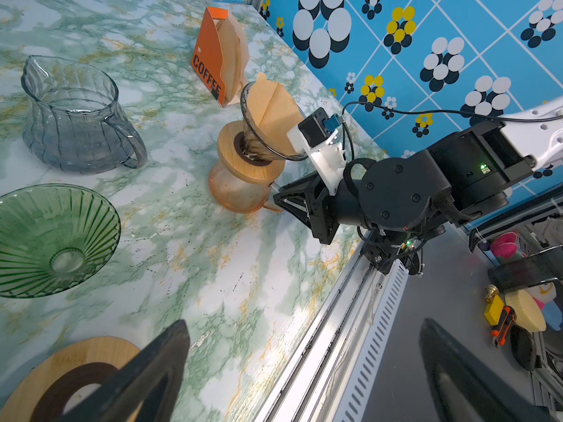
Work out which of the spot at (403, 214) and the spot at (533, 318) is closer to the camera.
It looks like the spot at (403, 214) is nearer.
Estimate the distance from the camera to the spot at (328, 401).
Roughly 33.3 centimeters.
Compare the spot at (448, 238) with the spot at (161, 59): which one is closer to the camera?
Pretty sure it's the spot at (161, 59).
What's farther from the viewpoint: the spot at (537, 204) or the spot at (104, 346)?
The spot at (537, 204) sits farther back.
